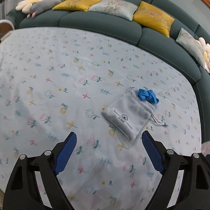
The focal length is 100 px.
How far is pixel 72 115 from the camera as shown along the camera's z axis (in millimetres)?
169

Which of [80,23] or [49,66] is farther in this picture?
[80,23]

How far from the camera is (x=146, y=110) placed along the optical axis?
0.193 m

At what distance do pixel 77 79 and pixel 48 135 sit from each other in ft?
0.424

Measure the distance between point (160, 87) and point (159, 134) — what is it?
0.134 metres

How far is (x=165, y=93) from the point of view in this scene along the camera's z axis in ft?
0.795

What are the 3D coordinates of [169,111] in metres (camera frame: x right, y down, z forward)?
(0.167, 0.017, 0.218)

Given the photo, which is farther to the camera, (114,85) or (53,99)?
(114,85)

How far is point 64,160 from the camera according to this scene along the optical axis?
3.07 inches

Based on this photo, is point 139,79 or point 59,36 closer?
point 139,79

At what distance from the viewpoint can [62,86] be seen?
0.622 feet

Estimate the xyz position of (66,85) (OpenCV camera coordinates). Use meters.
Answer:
(-0.081, -0.041, 0.193)

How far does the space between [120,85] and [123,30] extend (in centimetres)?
61.7

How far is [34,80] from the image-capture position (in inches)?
7.19

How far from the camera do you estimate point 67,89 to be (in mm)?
190

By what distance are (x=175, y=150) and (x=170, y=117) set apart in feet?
0.278

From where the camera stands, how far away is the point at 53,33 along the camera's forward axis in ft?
0.928
